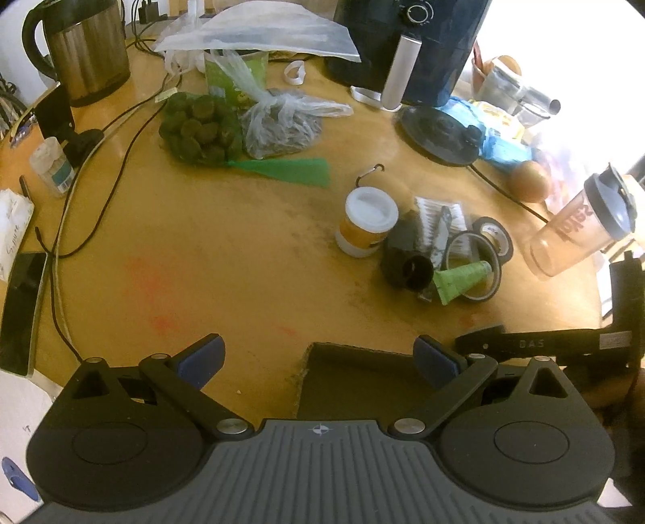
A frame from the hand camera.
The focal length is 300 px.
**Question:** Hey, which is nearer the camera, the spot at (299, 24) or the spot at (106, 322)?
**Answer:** spot at (106, 322)

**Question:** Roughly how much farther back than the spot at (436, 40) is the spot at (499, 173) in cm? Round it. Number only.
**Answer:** 12

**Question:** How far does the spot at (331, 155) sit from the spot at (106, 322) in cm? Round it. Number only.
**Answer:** 33

